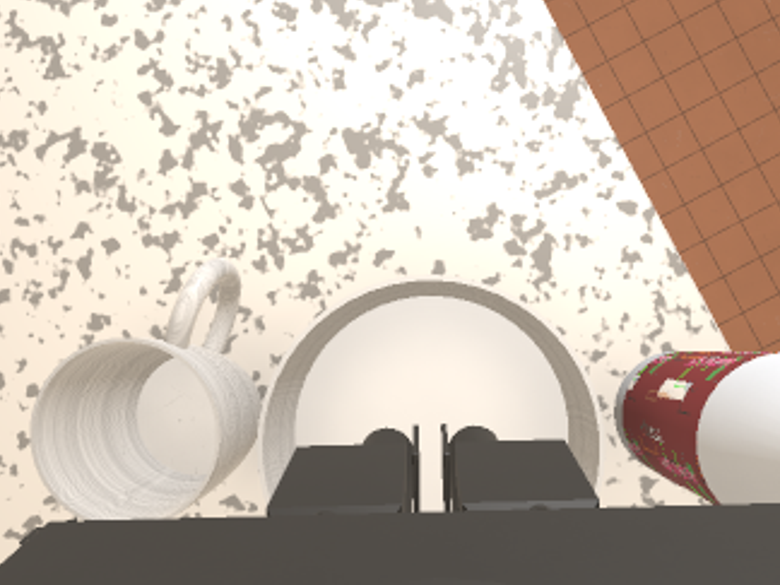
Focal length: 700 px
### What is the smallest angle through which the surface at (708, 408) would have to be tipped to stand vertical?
around 0 degrees

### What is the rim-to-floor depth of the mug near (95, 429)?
around 8 centimeters

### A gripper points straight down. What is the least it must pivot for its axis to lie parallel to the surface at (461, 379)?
around 90 degrees

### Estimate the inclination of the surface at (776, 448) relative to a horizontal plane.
around 64 degrees

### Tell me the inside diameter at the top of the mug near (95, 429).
around 7 centimeters

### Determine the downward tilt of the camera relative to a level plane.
around 84 degrees

